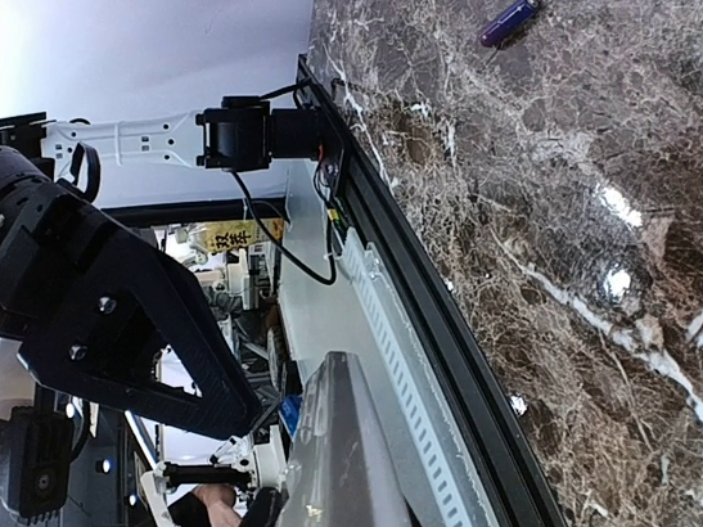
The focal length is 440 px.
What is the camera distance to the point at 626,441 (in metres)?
0.14

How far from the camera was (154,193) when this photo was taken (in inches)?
29.12

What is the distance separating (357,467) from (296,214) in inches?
26.74

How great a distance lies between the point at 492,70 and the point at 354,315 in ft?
1.00

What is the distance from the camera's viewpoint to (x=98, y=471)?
13.153 ft

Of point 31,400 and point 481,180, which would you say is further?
point 481,180

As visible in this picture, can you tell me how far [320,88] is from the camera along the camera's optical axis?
55.2 centimetres

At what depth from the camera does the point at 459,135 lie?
25.4cm

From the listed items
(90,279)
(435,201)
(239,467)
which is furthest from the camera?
(239,467)

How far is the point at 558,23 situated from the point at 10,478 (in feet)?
1.02

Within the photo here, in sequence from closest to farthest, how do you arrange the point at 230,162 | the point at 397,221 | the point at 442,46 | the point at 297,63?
the point at 442,46
the point at 397,221
the point at 230,162
the point at 297,63

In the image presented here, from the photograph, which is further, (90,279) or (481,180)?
(481,180)

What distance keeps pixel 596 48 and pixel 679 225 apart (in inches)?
3.08

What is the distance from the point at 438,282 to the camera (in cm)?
29.3

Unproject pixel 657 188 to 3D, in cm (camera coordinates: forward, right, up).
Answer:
(13.0, 10.9, 2.8)

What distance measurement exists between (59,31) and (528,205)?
68.7 centimetres

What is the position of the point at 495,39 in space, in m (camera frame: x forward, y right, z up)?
(0.199, 0.075, 0.115)

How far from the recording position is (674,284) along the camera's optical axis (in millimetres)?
125

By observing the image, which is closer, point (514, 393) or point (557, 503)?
point (557, 503)

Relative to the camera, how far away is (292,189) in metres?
0.76

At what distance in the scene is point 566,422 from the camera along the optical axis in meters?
0.18

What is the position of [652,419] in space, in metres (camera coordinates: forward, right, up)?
(0.132, 0.114, -0.057)

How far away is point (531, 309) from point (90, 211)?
19.8cm
